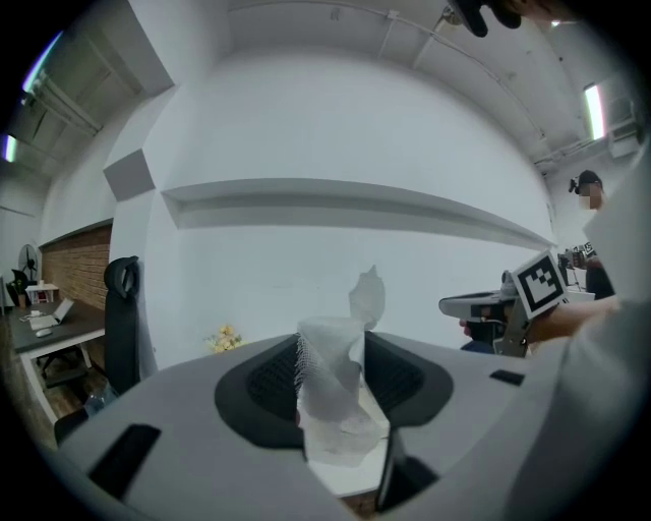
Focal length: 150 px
[request] Which is closer to the camera if you compare the spot at pixel (211, 166) and the spot at pixel (214, 250)?
A) the spot at pixel (214, 250)
B) the spot at pixel (211, 166)
[reply] B
[request] depth of the spot at pixel (302, 179)
A) 557mm
B) 1030mm
[reply] A
[request] What's the distance to the spot at pixel (450, 206) from the camera position?
A) 356mm
B) 174mm
C) 728mm
D) 85mm
[reply] C
[request] I want to know how far the spot at pixel (337, 131) is from the camera.
A) 576mm
B) 305mm
C) 1089mm
D) 161mm
[reply] A
[request] Work out how far the spot at pixel (257, 253) is from the camera's viewpoint.
A) 1001mm
B) 665mm
[reply] B
[request] Say whether the spot at pixel (358, 217) is located less than 1000mm from the camera that shot this.
A) Yes
B) No
[reply] A
